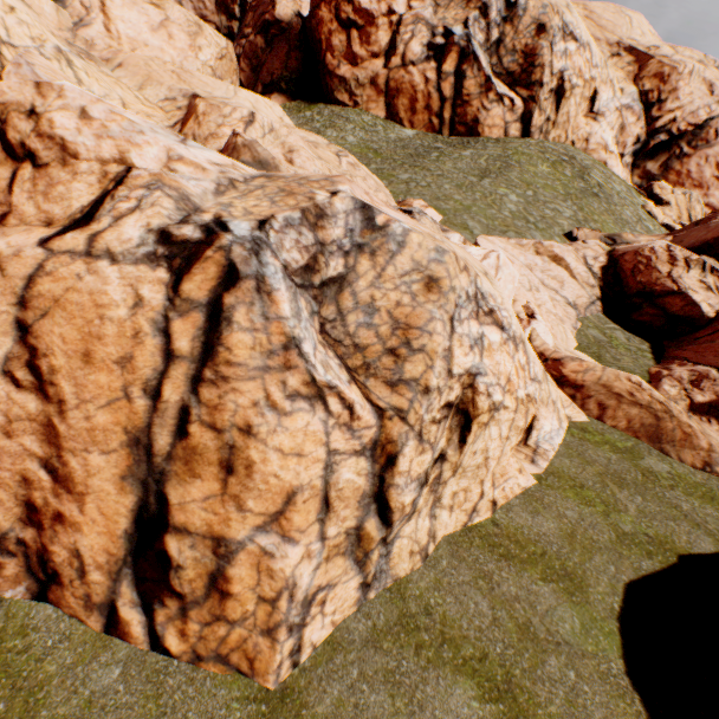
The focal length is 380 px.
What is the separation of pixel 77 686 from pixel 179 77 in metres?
31.8

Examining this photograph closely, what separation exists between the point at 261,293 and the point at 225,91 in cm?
2660

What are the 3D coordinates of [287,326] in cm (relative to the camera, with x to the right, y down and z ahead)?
(-131, -60, 692)

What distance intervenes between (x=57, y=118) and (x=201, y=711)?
11811mm

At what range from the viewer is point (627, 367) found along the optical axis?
58.6 feet

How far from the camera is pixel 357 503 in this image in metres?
7.64

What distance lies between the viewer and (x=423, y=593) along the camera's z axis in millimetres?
8510

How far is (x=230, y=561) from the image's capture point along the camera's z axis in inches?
273

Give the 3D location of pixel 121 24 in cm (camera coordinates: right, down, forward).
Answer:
(-1826, -2568, 2868)

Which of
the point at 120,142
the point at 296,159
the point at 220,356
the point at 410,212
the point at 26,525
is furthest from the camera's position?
the point at 296,159

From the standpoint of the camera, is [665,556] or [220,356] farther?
[665,556]

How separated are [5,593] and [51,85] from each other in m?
10.4

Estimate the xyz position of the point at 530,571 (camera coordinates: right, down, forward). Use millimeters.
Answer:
(4087, 5079, 9119)

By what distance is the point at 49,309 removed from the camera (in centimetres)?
690

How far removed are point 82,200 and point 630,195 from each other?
51.3 metres

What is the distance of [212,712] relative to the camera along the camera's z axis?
6.60 metres

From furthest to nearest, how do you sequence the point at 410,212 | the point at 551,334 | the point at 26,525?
the point at 551,334
the point at 410,212
the point at 26,525

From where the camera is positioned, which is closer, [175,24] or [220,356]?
[220,356]

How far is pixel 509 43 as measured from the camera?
3866 cm

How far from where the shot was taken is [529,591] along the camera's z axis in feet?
28.6

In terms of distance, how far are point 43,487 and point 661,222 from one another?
52640mm

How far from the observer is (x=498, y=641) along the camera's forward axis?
7.86 meters

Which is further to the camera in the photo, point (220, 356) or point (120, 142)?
point (120, 142)
